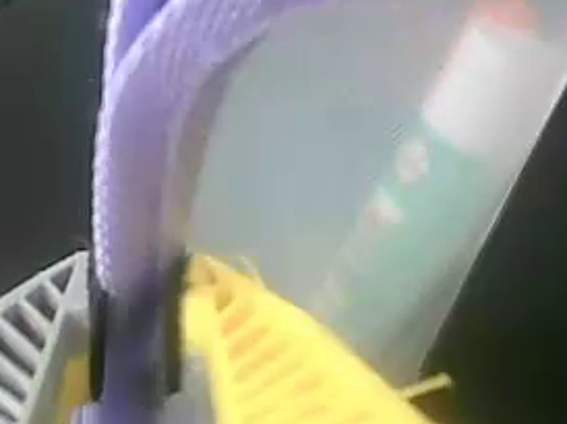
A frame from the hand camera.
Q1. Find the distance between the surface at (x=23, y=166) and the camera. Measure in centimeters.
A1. I'd say 46.6 cm.

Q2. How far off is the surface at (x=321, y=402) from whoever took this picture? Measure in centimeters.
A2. 10.2 cm.

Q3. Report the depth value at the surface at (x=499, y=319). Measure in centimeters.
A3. 33.0 cm or so.

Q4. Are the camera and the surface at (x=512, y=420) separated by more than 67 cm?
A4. no

